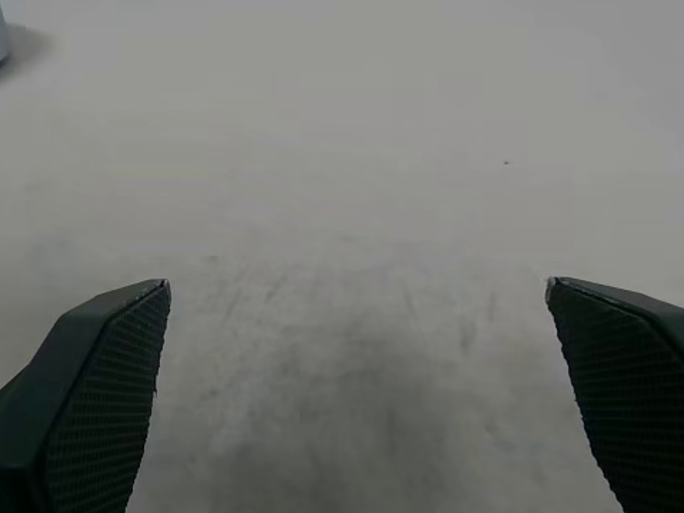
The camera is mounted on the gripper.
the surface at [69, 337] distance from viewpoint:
7 centimetres
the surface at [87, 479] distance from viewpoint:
7 centimetres
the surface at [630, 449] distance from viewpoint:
8 centimetres
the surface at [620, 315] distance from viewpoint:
9 centimetres
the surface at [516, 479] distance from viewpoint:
12 centimetres
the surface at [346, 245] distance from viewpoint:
17 centimetres
